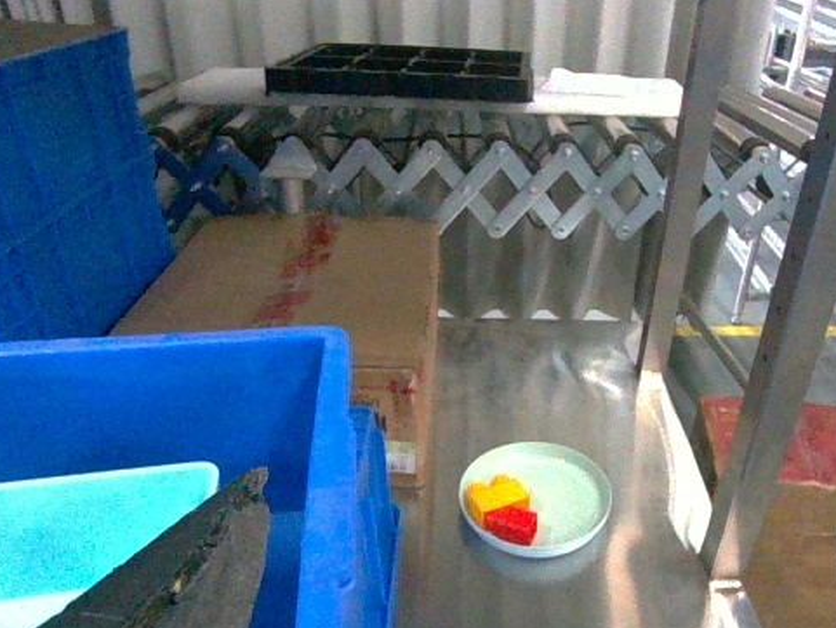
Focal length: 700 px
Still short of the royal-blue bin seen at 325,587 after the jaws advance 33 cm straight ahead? Nope
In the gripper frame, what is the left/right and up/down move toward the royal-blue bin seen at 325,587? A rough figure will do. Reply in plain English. Move 8 cm to the left and 18 cm down.
